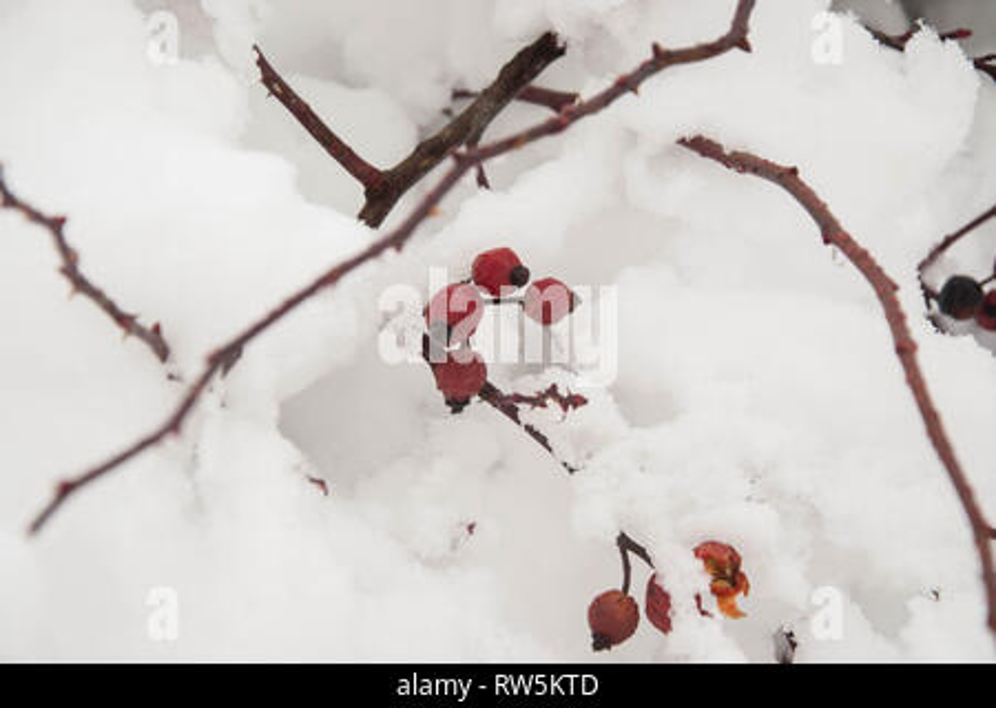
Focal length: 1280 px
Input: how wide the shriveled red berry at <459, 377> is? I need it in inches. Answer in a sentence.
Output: Measured across, the shriveled red berry at <459, 377> comes to 0.5 inches.
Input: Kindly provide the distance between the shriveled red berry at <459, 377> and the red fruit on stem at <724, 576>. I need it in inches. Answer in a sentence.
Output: Measured point to point, the shriveled red berry at <459, 377> and the red fruit on stem at <724, 576> are 2.9 inches apart.
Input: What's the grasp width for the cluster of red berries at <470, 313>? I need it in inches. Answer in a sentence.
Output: To grasp the cluster of red berries at <470, 313>, the gripper must open about 1.3 inches.
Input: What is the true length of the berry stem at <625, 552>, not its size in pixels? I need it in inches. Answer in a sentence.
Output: The object referred to as the berry stem at <625, 552> is roughly 0.6 inches long.
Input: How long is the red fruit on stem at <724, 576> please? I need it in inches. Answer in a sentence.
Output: Taking its longest dimension, the red fruit on stem at <724, 576> measures about 0.7 inches.
